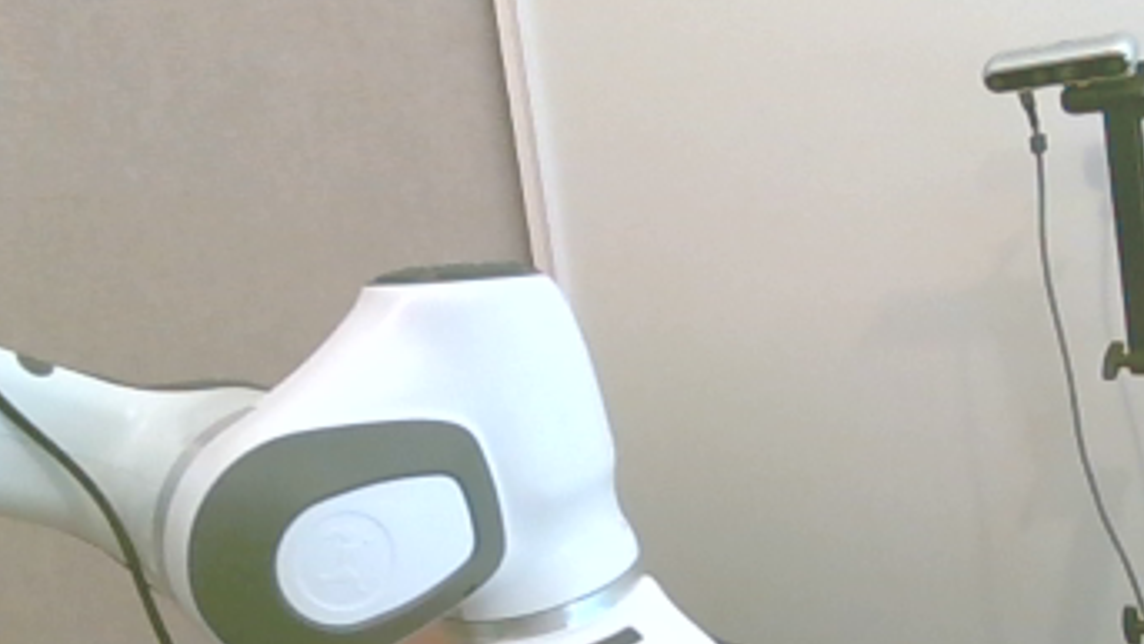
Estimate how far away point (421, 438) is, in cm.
45.2
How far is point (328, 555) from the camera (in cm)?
43.5
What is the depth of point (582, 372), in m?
0.50
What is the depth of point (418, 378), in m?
0.46
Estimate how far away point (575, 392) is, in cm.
49.3
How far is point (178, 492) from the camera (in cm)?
45.6
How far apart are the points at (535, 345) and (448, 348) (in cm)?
3.3
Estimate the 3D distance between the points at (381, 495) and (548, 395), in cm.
7.7
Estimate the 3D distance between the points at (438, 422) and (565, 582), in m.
0.08
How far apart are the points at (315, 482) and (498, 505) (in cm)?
6.9
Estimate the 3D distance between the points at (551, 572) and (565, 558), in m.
0.007
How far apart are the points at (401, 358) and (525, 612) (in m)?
0.11
